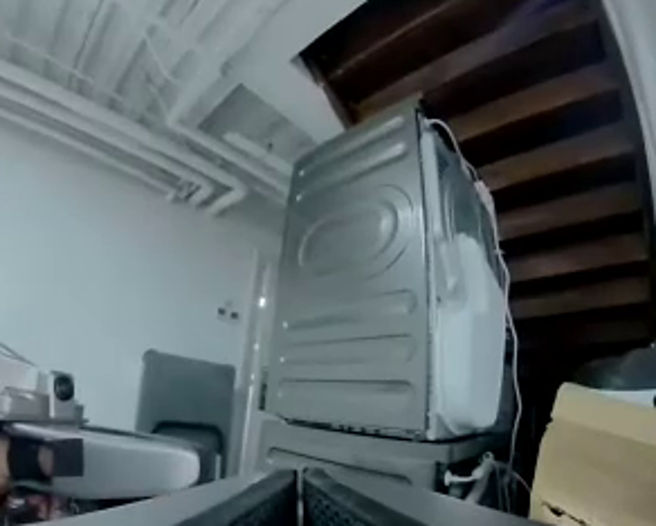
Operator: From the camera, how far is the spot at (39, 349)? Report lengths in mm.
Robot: 1425 millimeters
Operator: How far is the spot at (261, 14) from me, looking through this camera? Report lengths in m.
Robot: 1.247 meters
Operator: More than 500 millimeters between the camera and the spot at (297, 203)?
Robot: yep
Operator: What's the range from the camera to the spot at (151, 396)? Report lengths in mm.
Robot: 1693 millimeters
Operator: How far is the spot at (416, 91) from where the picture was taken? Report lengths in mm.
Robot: 1456 millimeters
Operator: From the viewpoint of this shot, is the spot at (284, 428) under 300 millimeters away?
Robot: nope
